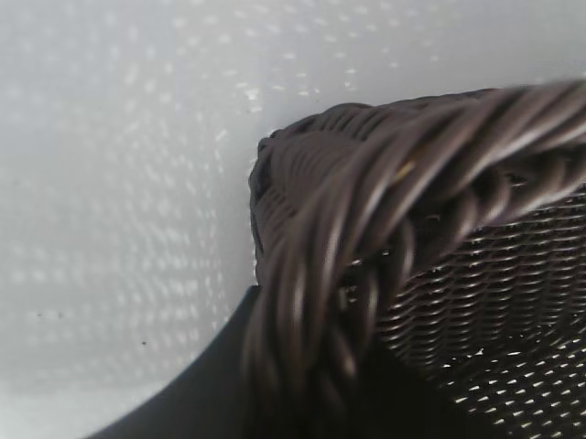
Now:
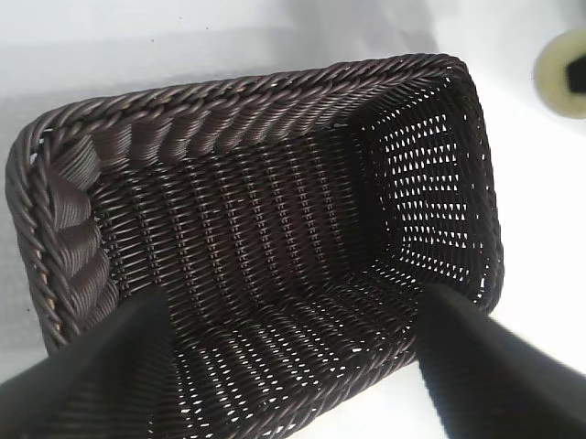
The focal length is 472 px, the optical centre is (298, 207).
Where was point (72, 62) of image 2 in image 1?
out of view
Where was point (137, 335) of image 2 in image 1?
on the gripper
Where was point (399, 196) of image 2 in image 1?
out of view
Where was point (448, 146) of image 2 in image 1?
out of view
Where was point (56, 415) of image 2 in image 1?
on the gripper
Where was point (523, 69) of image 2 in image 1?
out of view
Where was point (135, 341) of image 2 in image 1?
on the gripper
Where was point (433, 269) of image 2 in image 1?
out of view
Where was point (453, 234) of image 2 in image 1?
out of view
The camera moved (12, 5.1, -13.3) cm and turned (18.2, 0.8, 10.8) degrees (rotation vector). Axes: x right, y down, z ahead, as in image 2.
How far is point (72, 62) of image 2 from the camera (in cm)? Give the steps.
In image 1: out of view, so can't triangulate
Depth ≈ 30.9 cm
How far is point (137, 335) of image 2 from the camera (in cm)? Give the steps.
In image 1: it moves with the camera, so can't triangulate
Depth ≈ 10.1 cm
